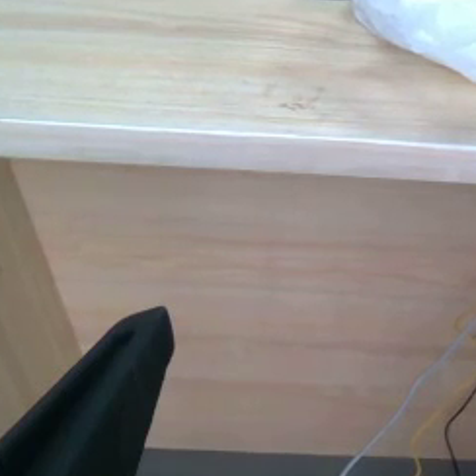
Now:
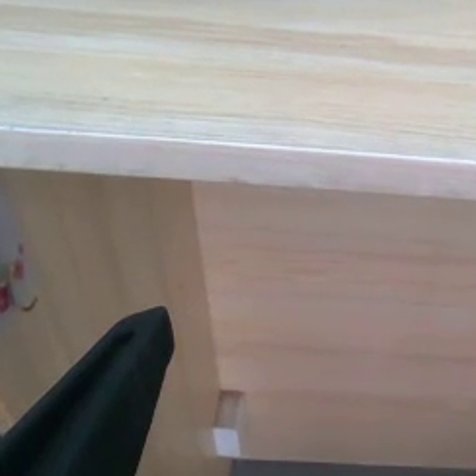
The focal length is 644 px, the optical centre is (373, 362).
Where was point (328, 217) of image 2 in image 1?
[150, 201]
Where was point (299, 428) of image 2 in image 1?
[174, 414]
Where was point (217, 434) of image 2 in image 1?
hidden
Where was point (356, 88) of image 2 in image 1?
out of view
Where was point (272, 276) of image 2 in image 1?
[109, 261]
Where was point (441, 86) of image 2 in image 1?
out of view
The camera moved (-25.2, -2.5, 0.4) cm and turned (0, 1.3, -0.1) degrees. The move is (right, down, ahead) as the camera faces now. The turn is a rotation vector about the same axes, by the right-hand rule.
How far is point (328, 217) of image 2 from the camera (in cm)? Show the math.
Match in image 1: (150, 201)
Lens distortion: small
Without the rotation = (150, 201) rotated by (0, -1.3, 0.1) degrees = (134, 199)
Shift in x = 134 - 328 = -194 px
Pixels from centre = 134 - 373 = -239 px
Depth = (focal length * move right - pixels from centre * move ahead) / shift = (644 * (-25.2) - (-239) * 0.4) / (-194) = (-16228.8 - (-95.6)) / (-194) = -16133.2 / (-194) = 83.2 cm
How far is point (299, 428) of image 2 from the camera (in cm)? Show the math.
Match in image 1: (174, 414)
Lens distortion: small
Without the rotation = (174, 414) rotated by (0, -1.3, 0.1) degrees = (158, 414)
Shift in x = 158 - 299 = -141 px
Pixels from centre = 158 - 373 = -215 px
Depth = (focal length * move right - pixels from centre * move ahead) / shift = (644 * (-25.2) - (-215) * 0.4) / (-141) = (-16228.8 - (-86)) / (-141) = -16142.8 / (-141) = 114.5 cm
